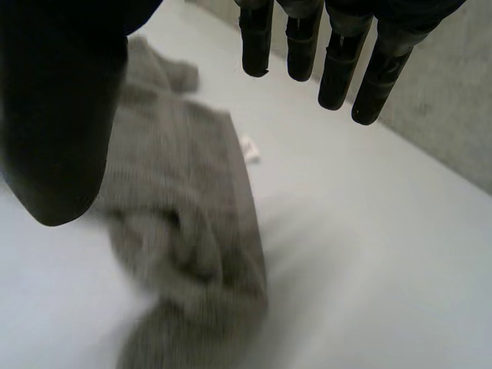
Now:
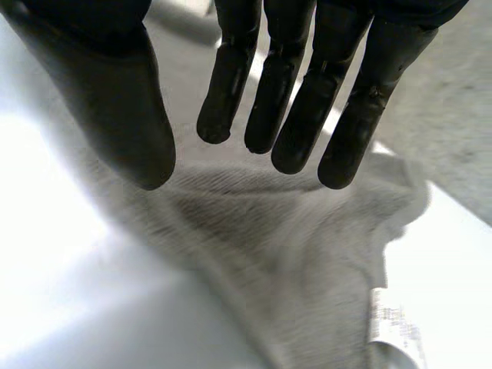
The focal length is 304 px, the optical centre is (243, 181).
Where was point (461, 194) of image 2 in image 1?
[423, 142]
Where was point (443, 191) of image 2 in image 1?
[408, 141]
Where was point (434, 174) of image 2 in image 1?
[401, 127]
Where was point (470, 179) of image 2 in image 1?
[429, 128]
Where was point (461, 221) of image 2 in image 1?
[420, 166]
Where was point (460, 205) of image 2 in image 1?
[422, 152]
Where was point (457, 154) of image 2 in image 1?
[416, 107]
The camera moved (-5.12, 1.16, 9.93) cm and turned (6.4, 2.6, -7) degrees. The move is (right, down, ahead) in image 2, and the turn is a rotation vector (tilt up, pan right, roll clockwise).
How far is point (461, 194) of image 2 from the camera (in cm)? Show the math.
Same point in image 1: (423, 142)
Lens distortion: small
With the camera's turn undone = (423, 142) rotated by (-6.4, -2.6, 7) degrees = (405, 197)
Shift in x = 405 − 461 = -56 px
Pixels from centre = 405 − 243 = 162 px
Depth = (focal length × move right − pixels from centre × move ahead) / shift = (304 × (-5.12) − 162 × 9.93) / (-56) = (-1556.48 − 1608.66) / (-56) = -3165.14 / (-56) = 56.5 cm
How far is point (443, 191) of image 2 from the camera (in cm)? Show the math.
Same point in image 1: (408, 141)
Lens distortion: small
With the camera's turn undone = (408, 141) rotated by (-6.4, -2.6, 7) degrees = (391, 195)
Shift in x = 391 − 443 = -52 px
Pixels from centre = 391 − 243 = 148 px
Depth = (focal length × move right − pixels from centre × move ahead) / shift = (304 × (-5.12) − 148 × 9.93) / (-52) = (-1556.48 − 1469.64) / (-52) = -3026.12 / (-52) = 58.2 cm
